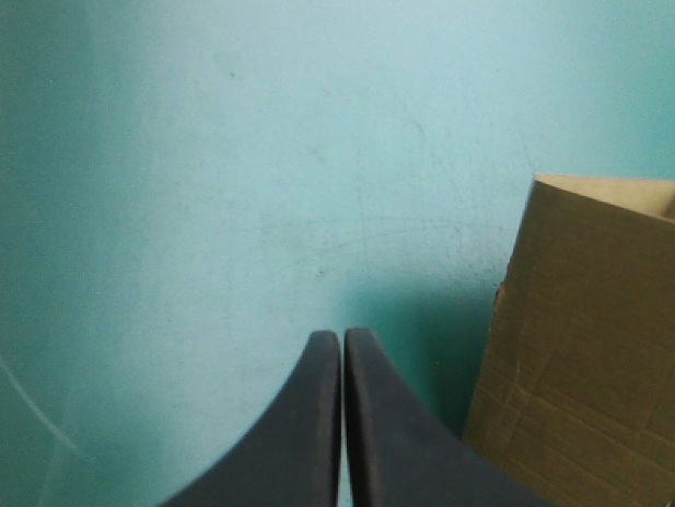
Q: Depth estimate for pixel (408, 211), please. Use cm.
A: 38.1
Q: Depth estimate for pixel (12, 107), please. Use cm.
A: 29.3
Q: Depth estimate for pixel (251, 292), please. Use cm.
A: 31.6
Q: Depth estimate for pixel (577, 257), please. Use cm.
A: 23.2
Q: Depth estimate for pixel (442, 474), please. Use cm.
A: 6.7
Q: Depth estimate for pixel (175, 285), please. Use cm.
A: 30.0
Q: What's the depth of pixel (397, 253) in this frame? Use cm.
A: 36.6
